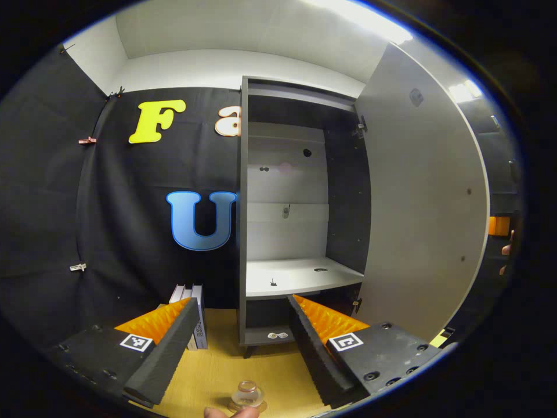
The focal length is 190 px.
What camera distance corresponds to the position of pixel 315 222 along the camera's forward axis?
0.753 m

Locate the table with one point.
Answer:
(225, 371)

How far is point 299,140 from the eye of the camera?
29.49 inches

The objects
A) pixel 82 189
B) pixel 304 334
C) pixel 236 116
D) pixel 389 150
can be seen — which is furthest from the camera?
pixel 236 116

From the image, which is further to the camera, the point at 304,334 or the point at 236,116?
the point at 236,116

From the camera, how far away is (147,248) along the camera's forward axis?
0.681 metres

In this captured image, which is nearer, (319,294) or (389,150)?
(389,150)

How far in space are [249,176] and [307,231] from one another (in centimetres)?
33.6

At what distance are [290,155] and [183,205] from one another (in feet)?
1.739

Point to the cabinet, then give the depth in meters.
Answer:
(277, 232), 0.704 meters

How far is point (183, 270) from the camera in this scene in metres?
0.739

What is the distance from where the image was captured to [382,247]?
0.428 metres

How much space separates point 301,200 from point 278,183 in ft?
0.381

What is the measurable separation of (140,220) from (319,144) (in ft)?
2.978

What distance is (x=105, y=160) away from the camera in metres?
0.587

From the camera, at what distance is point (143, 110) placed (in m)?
0.664

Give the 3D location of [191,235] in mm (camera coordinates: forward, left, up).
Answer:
(756, 384, -136)

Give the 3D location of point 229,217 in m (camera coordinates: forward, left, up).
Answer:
(0.812, 0.220, -0.046)

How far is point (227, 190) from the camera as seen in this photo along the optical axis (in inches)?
32.39
